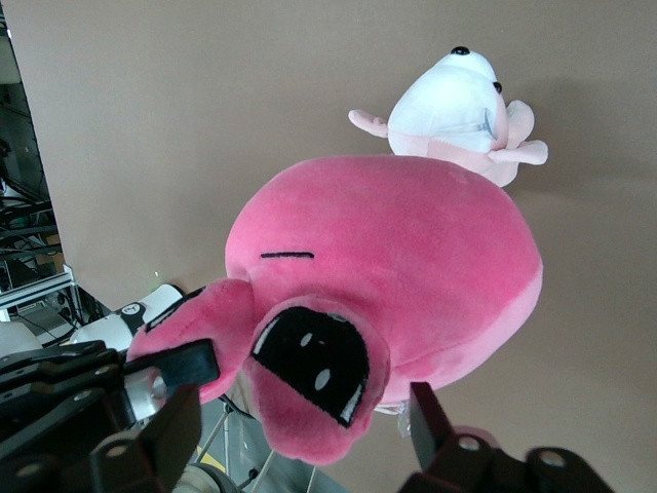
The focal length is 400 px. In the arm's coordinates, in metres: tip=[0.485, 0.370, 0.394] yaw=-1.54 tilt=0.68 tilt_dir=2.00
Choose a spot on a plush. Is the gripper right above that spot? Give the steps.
Plush: at (382, 272)
Where the gripper would land: (521, 199)
Offset right in the picture ≈ 0.016 m, after correcting for the viewing angle (in raw pixels, the point is left of the landing spot)
Offset up in the picture ≈ 0.047 m, after correcting for the viewing angle (in raw pixels, the point is below the landing spot)
Picture right, in the arm's axes = (cos(yaw), sin(yaw)) = (cos(-1.54), sin(-1.54)) = (0.031, -1.000)
Picture up, in the arm's axes = (-sin(yaw), cos(yaw)) = (1.000, 0.031)
Move = offset right · picture right + offset up · picture up = 0.016 · (0.031, -1.000) + 0.047 · (1.000, 0.031) = (0.047, -0.015) m
Target = tip + move = (0.485, 0.370) + (0.047, -0.015) = (0.532, 0.355) m
Length of the move = √(0.047² + (-0.015)²) = 0.049 m
Lined up (within 0.02 m)? 0.049 ≥ 0.02, so no
